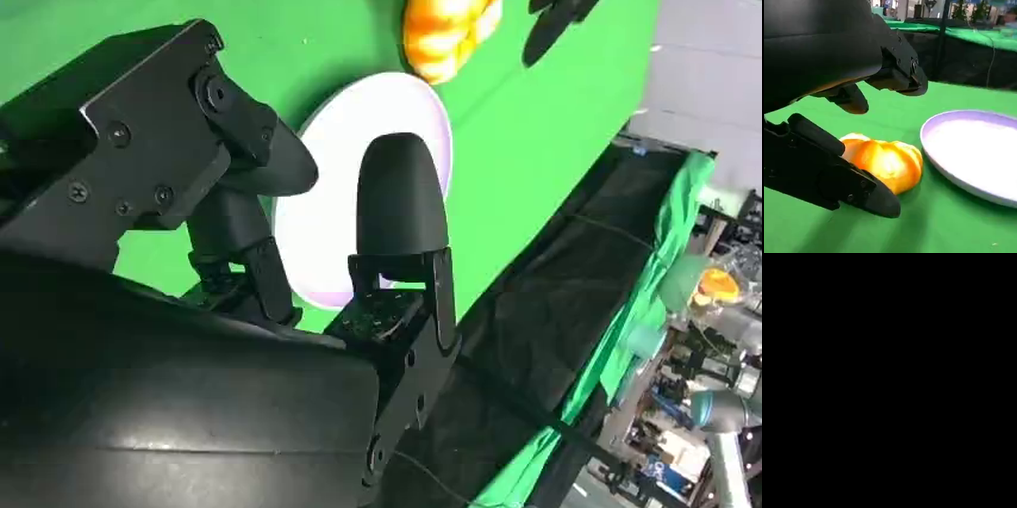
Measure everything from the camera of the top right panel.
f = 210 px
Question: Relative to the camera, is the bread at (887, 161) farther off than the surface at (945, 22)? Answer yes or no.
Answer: no

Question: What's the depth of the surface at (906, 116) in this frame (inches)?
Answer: 15.1 inches

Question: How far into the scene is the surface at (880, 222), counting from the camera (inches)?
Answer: 7.2 inches

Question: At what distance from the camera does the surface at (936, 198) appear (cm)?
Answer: 21.1 centimetres

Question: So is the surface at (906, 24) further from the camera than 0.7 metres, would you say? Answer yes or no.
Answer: yes

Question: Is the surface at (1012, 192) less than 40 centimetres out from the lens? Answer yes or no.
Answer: yes

